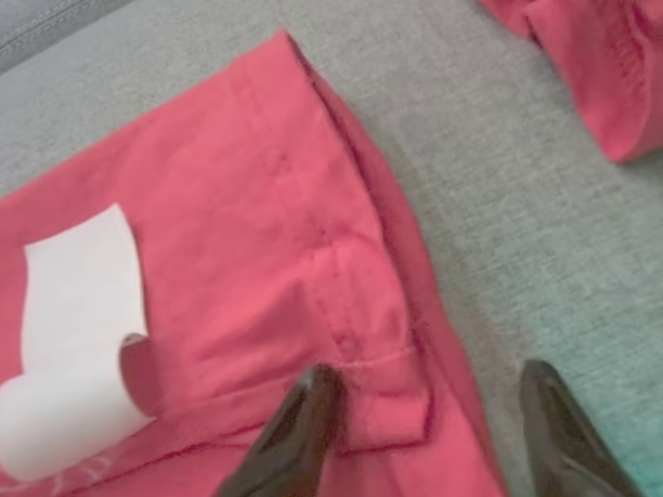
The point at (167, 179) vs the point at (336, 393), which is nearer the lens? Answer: the point at (336, 393)
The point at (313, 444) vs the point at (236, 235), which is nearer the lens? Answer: the point at (313, 444)
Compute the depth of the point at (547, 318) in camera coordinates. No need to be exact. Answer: roughly 4 inches
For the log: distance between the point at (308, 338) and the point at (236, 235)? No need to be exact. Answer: roughly 1 inch
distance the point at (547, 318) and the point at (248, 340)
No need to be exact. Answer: roughly 2 inches
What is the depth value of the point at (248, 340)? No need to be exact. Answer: roughly 4 inches
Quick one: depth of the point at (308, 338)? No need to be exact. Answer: roughly 4 inches
